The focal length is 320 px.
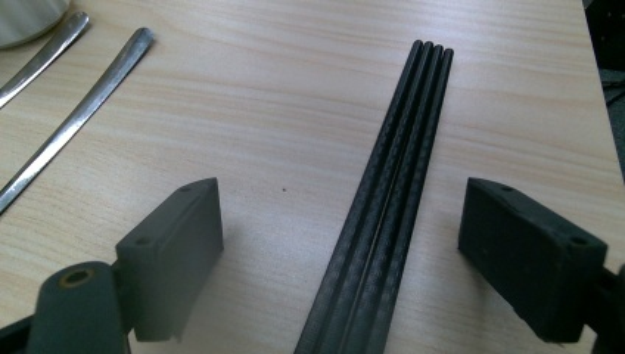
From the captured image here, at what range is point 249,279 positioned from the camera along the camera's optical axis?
9.9cm

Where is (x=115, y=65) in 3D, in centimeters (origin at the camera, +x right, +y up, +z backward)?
(-8.8, 5.0, -14.3)

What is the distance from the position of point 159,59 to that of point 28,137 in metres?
0.061

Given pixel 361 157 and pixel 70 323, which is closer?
pixel 70 323

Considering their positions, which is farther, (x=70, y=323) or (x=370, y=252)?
(x=370, y=252)

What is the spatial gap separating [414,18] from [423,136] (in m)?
0.075

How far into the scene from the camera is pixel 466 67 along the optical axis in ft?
0.465

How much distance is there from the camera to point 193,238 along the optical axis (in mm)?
69

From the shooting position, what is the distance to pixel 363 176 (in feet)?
0.374

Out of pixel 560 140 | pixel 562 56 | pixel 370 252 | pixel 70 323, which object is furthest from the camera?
pixel 562 56

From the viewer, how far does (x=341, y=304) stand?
0.302ft

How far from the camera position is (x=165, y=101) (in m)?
0.134

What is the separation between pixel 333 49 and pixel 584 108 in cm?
10.7

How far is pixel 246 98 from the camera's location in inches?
5.28

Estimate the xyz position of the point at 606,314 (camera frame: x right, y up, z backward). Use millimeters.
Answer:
(52, -24, -56)

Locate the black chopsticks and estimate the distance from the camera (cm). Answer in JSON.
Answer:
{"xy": [383, 199], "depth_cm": 10.8}

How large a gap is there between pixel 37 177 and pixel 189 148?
5.5 centimetres

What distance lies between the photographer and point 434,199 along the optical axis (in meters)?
0.111
